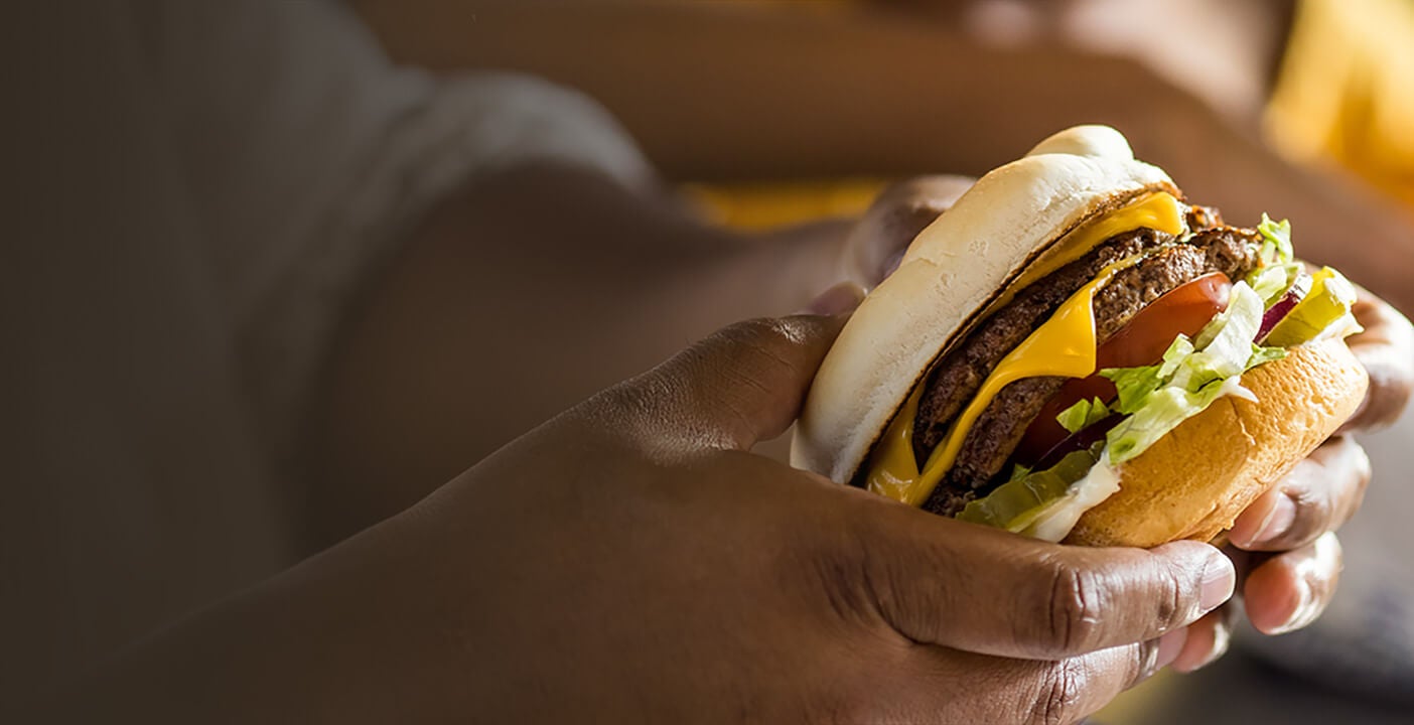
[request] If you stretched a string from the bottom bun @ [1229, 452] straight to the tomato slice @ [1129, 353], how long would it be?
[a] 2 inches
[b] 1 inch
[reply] b
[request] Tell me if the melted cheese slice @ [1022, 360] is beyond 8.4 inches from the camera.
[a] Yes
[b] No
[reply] a
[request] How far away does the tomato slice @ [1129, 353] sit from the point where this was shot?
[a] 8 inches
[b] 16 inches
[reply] b
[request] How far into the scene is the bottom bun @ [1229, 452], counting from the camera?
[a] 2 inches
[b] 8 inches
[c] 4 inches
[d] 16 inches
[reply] d
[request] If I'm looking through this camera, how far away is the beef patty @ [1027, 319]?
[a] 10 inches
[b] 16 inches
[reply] b
